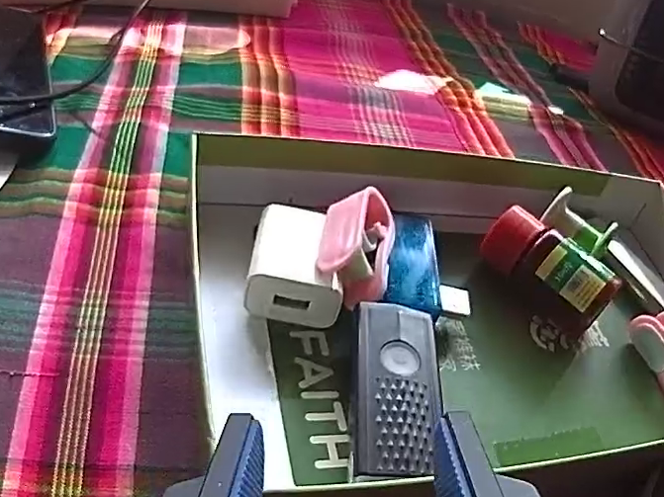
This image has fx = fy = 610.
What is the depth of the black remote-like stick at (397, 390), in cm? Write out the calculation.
Actual size ≈ 2.5 cm
Endpoints: (355, 390), (438, 390)
Size in the image = 438 − 355 = 83 px
Distance from the camera = focal length × actual size / size in the image = 610 × 2.5 / 83 = 18.4 cm
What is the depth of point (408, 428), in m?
0.165
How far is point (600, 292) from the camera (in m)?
0.223
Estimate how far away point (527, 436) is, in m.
0.202
